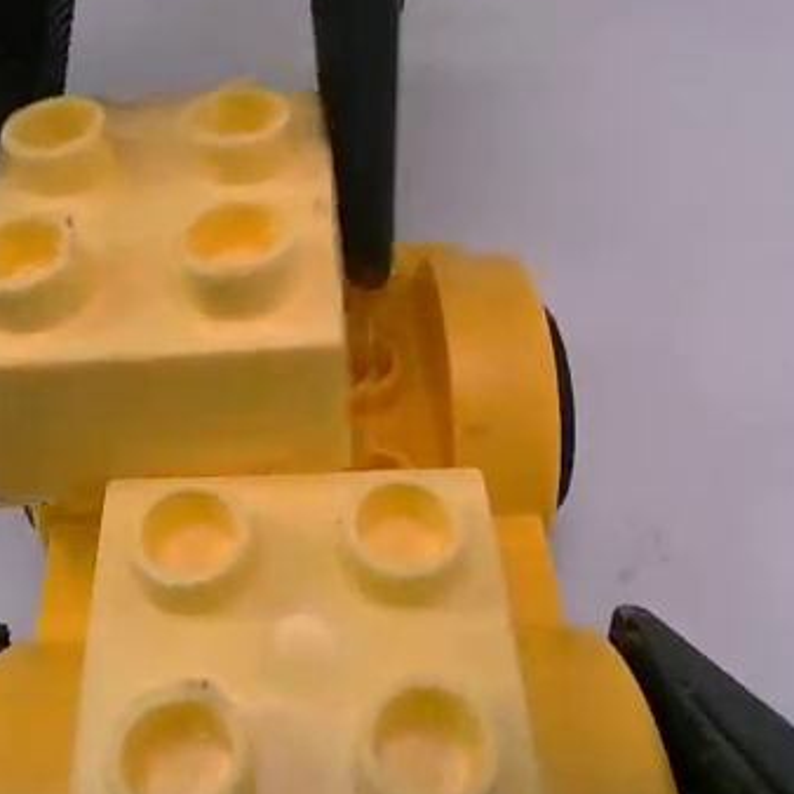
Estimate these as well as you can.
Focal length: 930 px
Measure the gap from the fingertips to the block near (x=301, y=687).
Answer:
3.3cm
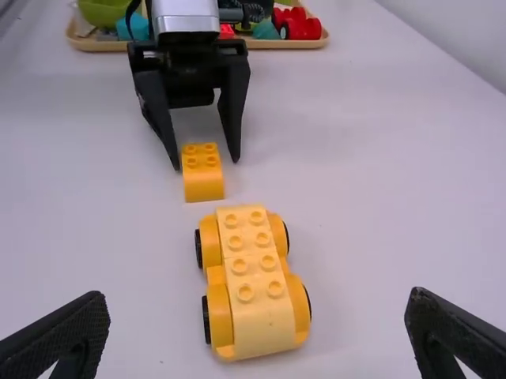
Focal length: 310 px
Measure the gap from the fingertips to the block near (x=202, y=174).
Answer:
16.2cm
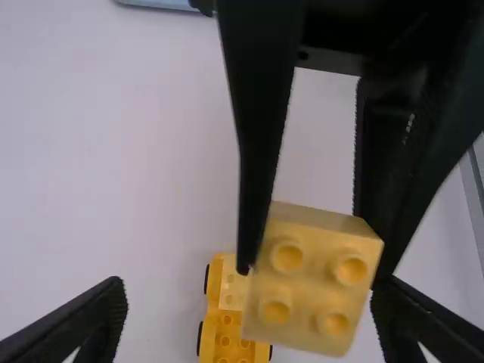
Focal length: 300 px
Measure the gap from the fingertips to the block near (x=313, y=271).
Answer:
2.8cm
